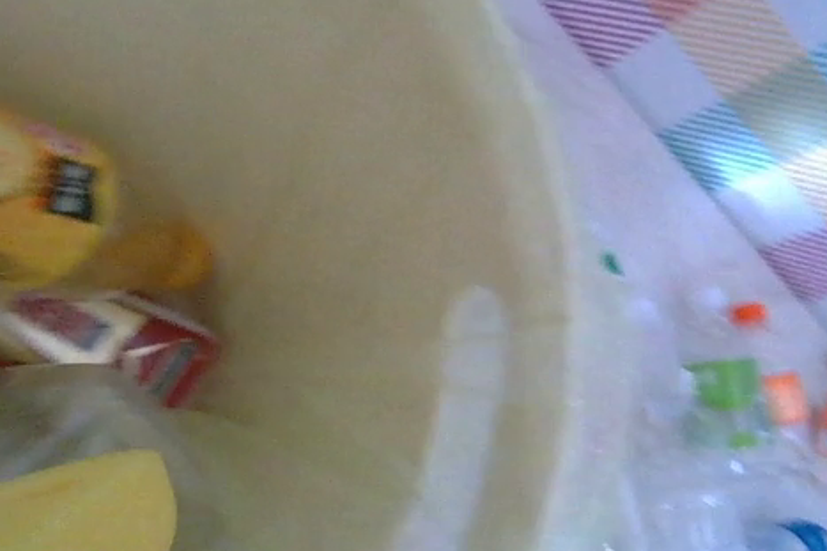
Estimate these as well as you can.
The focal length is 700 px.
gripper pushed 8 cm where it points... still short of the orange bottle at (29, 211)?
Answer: Yes.
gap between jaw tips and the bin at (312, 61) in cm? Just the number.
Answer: 16.5
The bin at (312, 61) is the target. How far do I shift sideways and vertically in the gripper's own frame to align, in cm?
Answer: left 6.4, then up 2.2
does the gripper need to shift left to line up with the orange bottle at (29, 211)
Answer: Yes.
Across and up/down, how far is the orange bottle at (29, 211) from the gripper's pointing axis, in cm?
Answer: left 16.9, then down 2.9
